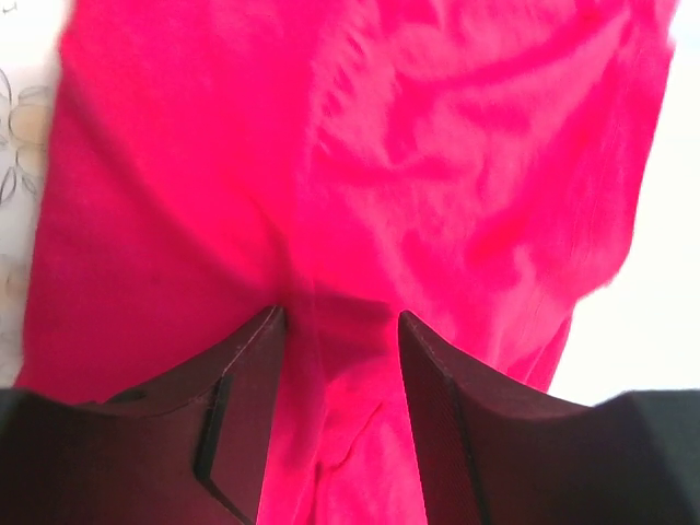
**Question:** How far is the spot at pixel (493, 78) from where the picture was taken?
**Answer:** About 16.7 centimeters from the camera.

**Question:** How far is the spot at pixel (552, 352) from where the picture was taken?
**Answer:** About 21.5 centimeters from the camera.

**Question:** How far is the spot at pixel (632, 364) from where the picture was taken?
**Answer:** About 25.6 centimeters from the camera.

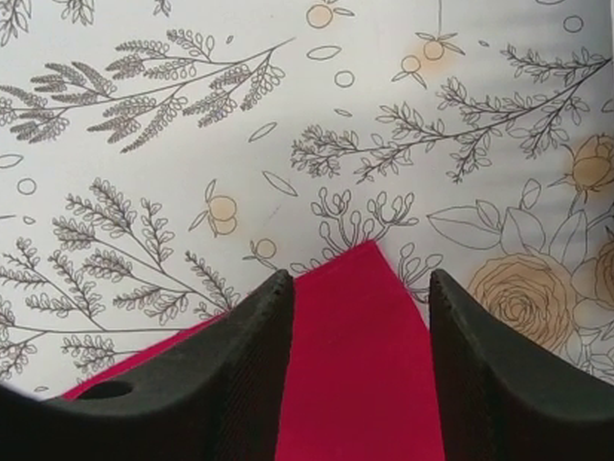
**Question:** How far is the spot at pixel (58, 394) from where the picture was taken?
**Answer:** About 21.8 centimeters from the camera.

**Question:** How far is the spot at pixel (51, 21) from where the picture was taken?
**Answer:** About 20.6 centimeters from the camera.

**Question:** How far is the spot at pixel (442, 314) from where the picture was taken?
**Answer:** About 11.8 centimeters from the camera.

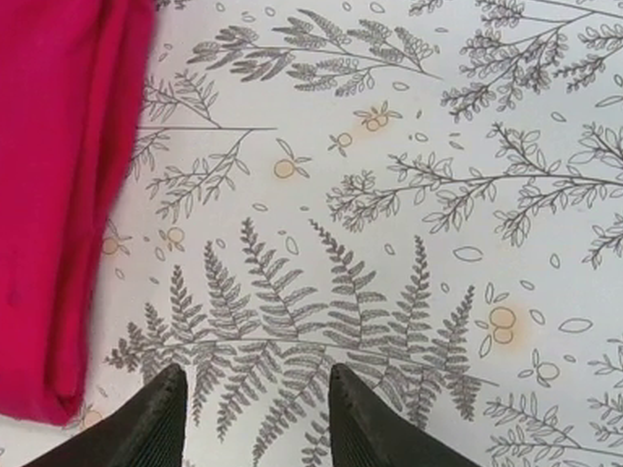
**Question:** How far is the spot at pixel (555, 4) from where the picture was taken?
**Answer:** About 25.8 centimeters from the camera.

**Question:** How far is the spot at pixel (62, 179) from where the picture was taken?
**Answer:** About 27.3 centimeters from the camera.

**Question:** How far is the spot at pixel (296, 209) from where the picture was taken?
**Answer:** About 26.6 centimeters from the camera.

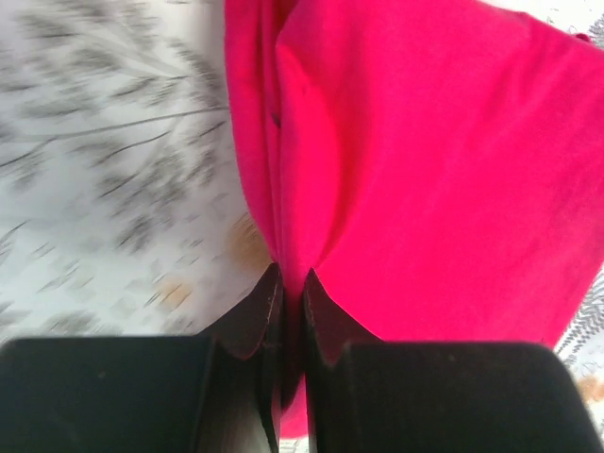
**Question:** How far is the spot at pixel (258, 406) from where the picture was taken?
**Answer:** About 6.9 centimeters from the camera.

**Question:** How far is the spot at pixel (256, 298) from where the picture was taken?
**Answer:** About 10.5 centimeters from the camera.

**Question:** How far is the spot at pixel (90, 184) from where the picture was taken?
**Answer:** About 14.5 centimeters from the camera.

